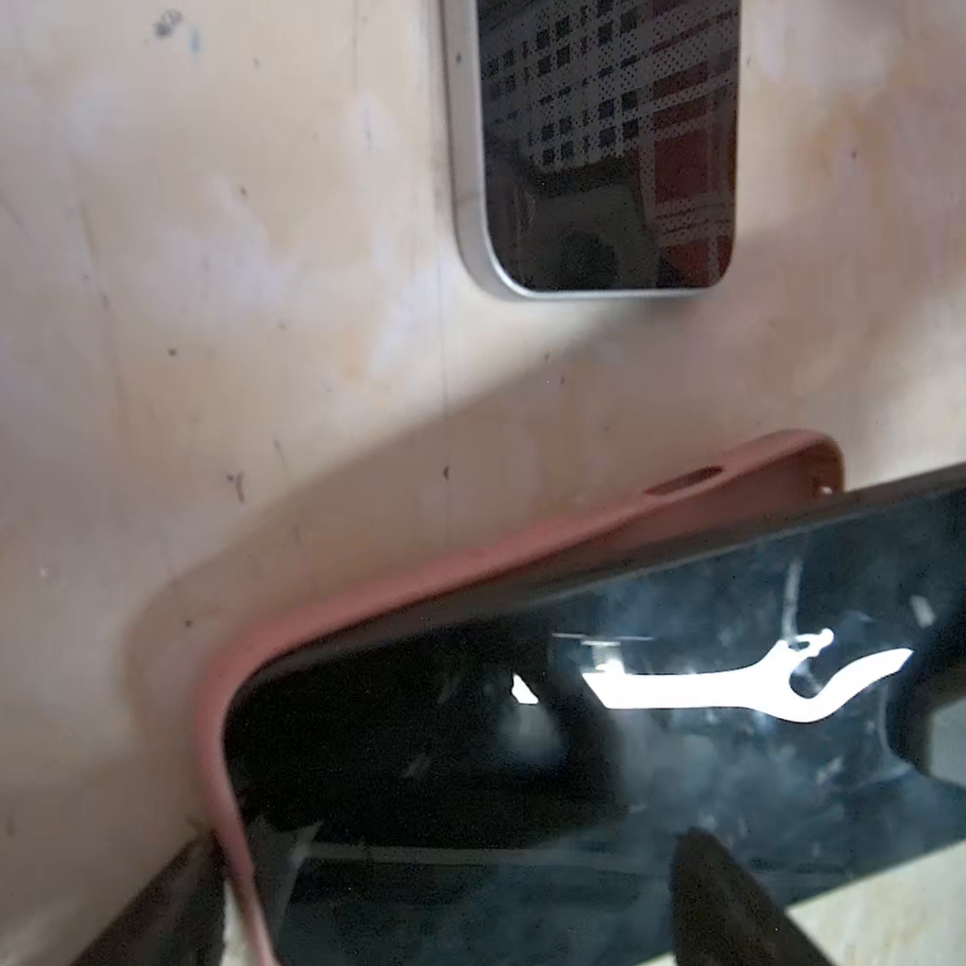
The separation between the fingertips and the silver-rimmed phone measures 12 cm.
